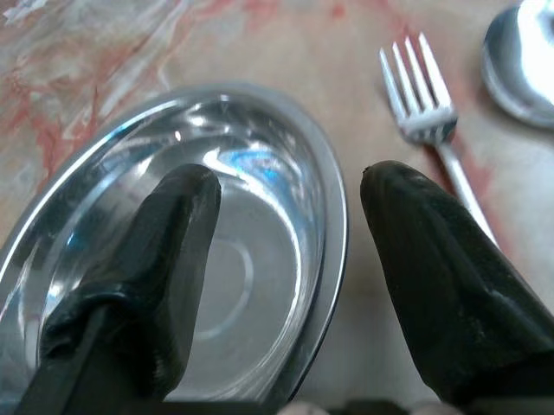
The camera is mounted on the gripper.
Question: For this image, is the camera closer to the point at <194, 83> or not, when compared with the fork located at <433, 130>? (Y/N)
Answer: N

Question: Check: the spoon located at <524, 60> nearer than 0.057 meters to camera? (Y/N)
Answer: N

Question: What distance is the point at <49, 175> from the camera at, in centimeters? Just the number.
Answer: 26.6

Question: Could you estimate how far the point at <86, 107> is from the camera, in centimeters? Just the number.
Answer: 30.0

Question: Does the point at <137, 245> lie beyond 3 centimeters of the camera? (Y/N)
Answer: Y

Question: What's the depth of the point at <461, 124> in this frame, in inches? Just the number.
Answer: 5.6

